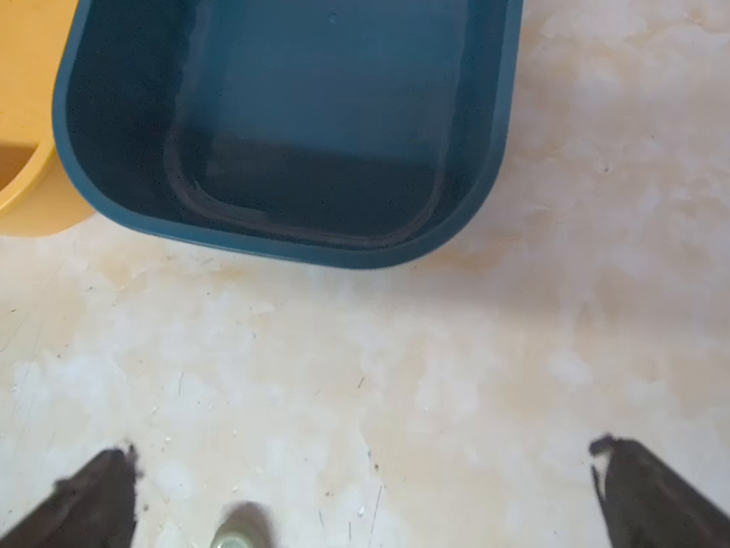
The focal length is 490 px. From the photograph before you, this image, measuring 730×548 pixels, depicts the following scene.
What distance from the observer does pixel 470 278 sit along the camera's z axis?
228mm

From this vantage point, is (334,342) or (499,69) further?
(334,342)

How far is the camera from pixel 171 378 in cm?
23.2

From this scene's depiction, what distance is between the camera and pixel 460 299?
0.23 metres

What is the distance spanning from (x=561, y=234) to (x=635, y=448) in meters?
0.14

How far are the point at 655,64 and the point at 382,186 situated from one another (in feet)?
0.47

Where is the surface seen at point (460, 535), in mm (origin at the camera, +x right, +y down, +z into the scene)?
(39, 99, 217)

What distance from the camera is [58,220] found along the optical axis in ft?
0.71

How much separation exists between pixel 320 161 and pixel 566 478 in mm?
167

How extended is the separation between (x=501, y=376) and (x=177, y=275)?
156 millimetres

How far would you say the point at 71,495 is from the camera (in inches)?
3.28

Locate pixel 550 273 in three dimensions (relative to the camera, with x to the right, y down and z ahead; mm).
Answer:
(84, -1, 225)

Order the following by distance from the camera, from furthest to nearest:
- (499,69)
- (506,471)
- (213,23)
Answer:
(213,23) > (506,471) > (499,69)

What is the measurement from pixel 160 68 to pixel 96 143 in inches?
2.28

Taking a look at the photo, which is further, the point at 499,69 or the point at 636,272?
the point at 636,272

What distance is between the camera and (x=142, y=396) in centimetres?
23.1

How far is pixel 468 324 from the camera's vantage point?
22.6 cm

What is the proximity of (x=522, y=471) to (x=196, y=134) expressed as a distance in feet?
0.68

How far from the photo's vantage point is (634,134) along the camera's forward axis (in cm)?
22.8

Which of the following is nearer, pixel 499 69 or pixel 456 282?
pixel 499 69

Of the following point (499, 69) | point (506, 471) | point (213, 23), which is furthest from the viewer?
point (213, 23)

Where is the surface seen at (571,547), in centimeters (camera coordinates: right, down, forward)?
(8.3, 10.1, 21.4)

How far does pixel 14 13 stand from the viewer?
253mm
